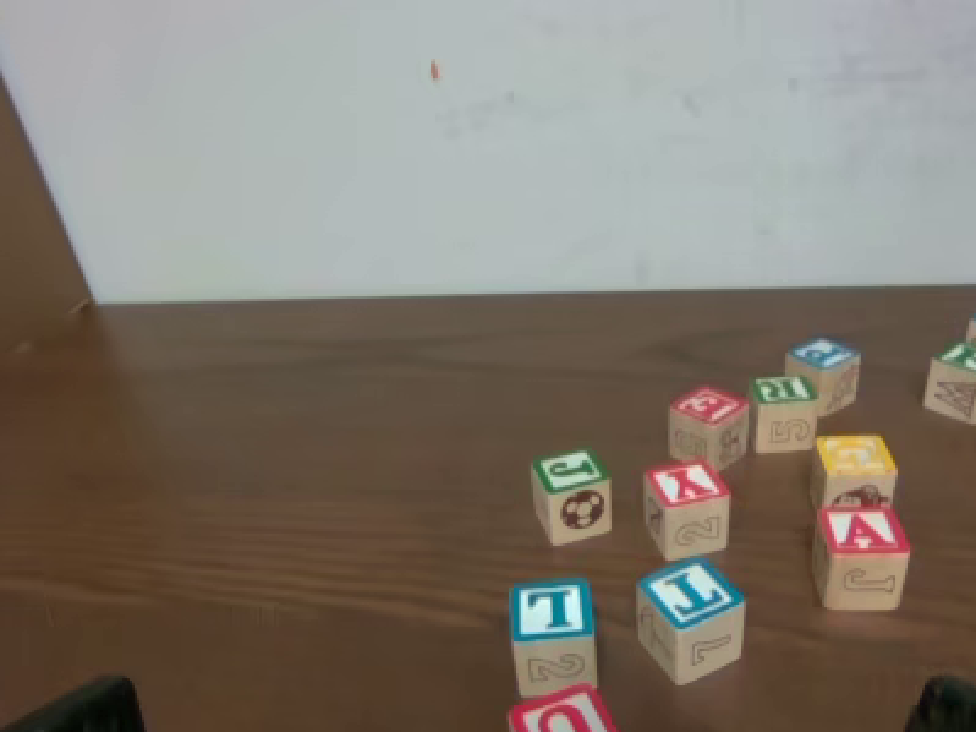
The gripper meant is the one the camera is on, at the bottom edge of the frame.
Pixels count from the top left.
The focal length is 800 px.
Query: Measure the sideways offset of the block at pixel <691, 610> from the jaws. (Unit: centimetres)
Result: 6.2 centimeters to the right
Query: The block at pixel <691, 610>: how far in front of the fingers, along the direction the hand points in centimetres?
Result: 16.1 centimeters
